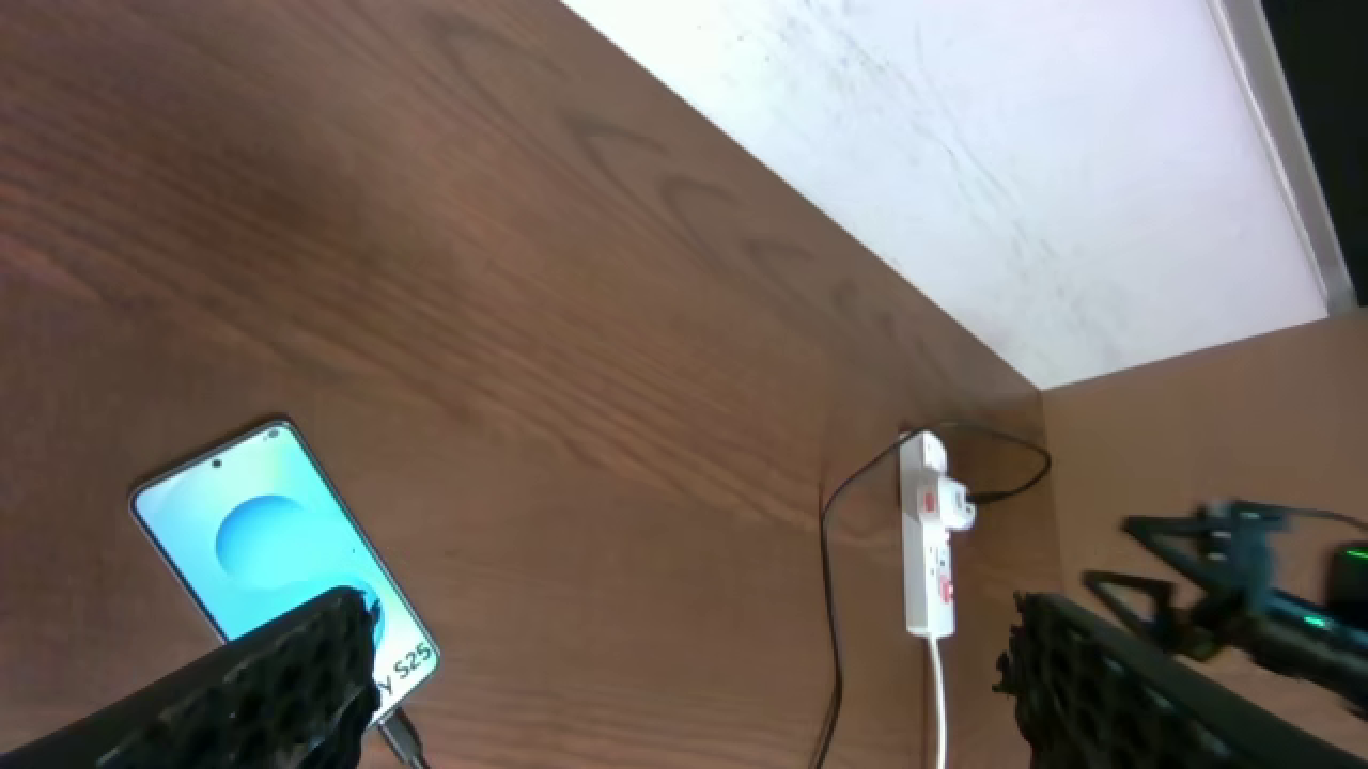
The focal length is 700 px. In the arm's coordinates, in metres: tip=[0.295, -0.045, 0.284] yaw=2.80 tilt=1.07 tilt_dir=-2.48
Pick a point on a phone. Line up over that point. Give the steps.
Phone: at (244, 515)
Where the gripper would land: (199, 644)
Gap right in the picture ≈ 0.003 m
Gap up in the picture ≈ 0.053 m
Picture right, in the arm's axes = (cos(yaw), sin(yaw)) = (cos(2.80), sin(2.80)) = (-0.942, 0.335)
Picture up, in the arm's axes = (-sin(yaw), cos(yaw)) = (-0.335, -0.942)
Move = gap right × picture right + gap up × picture up = 0.003 × (-0.942, 0.335) + 0.053 × (-0.335, -0.942) = (-0.021, -0.049) m
New position = tip + move = (0.295, -0.045) + (-0.021, -0.049) = (0.274, -0.094) m
Length of the move = √((-0.021)² + (-0.049)²) = 0.053 m
Already lined up (within 0.02 m)? 0.053 ≥ 0.02, so no
